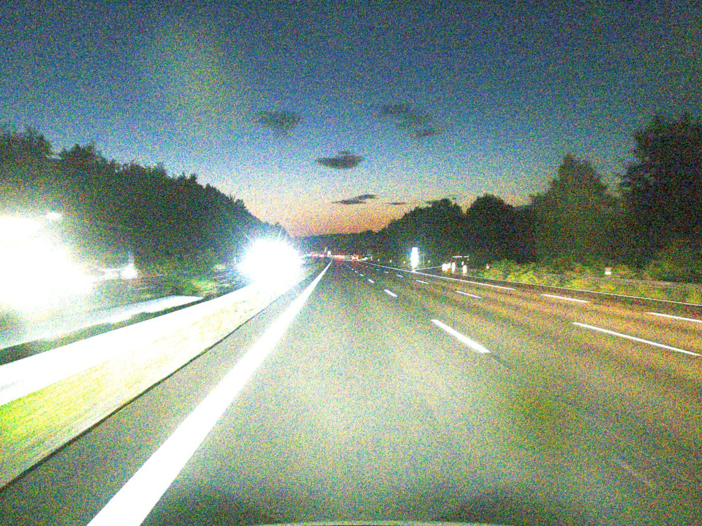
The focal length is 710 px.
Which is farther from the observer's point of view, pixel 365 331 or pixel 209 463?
pixel 365 331

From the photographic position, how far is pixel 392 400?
25.8ft

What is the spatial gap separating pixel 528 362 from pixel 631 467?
5875mm

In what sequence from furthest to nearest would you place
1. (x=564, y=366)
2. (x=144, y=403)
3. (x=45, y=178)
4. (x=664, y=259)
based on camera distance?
(x=45, y=178), (x=664, y=259), (x=564, y=366), (x=144, y=403)

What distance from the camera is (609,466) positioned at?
5.48 m

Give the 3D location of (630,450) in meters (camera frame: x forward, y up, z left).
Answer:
(5.95, -1.50, -2.35)

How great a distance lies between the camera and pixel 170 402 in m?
7.70

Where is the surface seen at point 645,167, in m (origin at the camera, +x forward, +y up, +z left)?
(44.01, 5.66, -18.31)

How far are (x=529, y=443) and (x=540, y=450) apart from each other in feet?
0.81

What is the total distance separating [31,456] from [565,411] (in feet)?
16.9

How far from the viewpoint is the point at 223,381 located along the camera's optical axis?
8.96m

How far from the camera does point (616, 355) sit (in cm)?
1211

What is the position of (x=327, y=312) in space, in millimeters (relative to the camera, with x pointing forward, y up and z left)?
(21056, -1404, 706)

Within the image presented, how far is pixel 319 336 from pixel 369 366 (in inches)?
163

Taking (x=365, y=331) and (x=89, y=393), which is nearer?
(x=89, y=393)

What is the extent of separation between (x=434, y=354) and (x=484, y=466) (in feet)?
21.1

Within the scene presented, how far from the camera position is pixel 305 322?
17.8m

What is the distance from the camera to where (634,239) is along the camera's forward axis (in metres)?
44.8

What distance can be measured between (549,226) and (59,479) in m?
59.6

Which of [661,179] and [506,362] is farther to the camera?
[661,179]

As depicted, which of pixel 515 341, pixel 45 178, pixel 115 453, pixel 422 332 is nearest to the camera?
pixel 115 453

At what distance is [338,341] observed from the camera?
1373cm

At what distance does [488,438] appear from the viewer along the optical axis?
627cm
